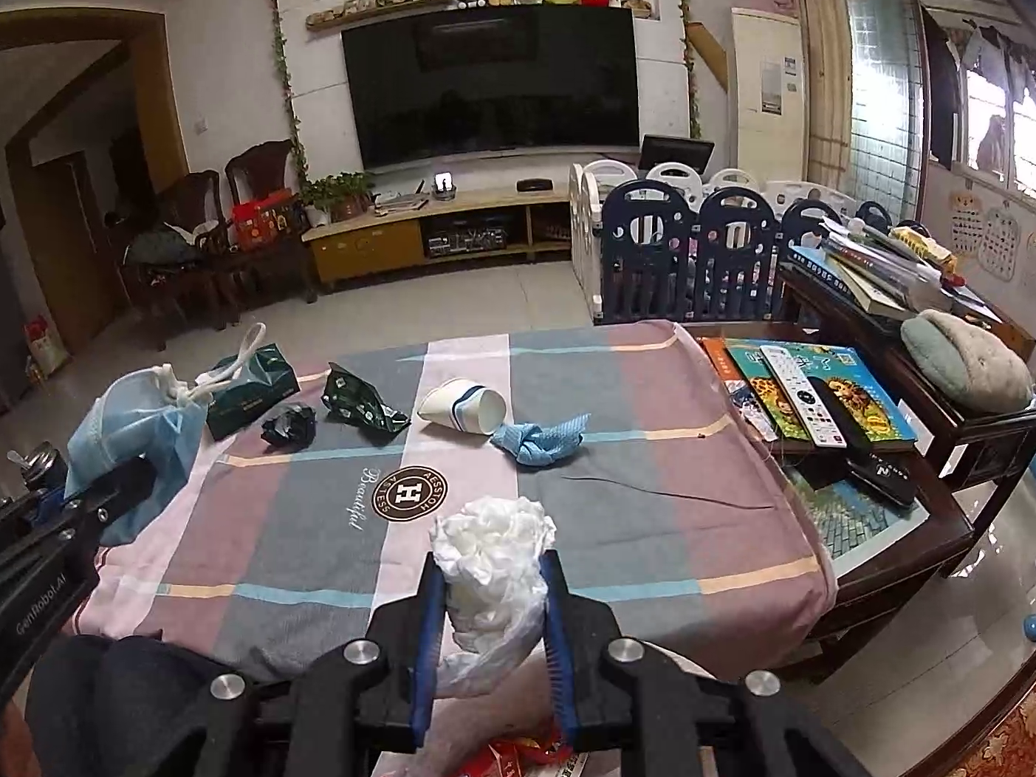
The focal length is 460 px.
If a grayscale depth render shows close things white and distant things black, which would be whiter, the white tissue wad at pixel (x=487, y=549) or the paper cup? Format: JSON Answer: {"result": "the white tissue wad"}
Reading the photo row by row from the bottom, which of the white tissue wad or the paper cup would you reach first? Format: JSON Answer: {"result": "the white tissue wad"}
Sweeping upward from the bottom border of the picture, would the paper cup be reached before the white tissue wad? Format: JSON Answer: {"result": "no"}
